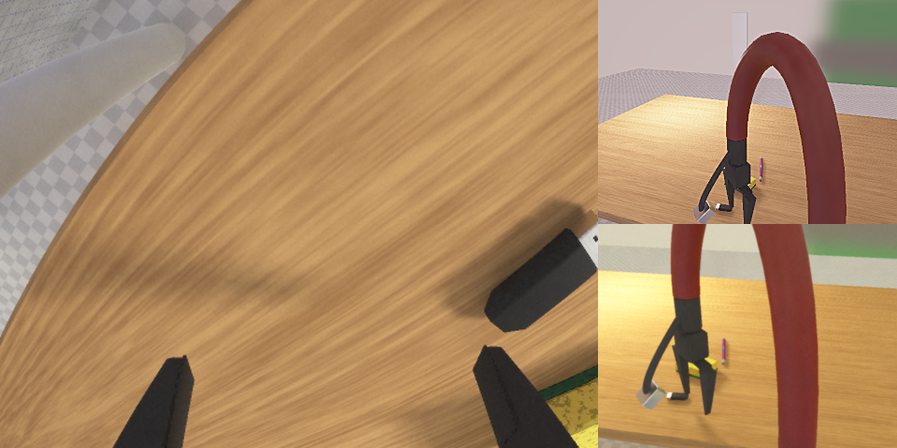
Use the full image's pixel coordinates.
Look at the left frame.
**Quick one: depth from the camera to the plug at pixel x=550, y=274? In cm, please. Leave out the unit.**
10.2

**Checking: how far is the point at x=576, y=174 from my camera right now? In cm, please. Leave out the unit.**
9.4

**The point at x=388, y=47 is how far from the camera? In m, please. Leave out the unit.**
0.080

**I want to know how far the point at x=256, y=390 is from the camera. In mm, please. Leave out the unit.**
146

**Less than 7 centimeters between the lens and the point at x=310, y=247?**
No

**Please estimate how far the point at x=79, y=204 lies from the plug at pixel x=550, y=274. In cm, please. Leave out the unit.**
13.7

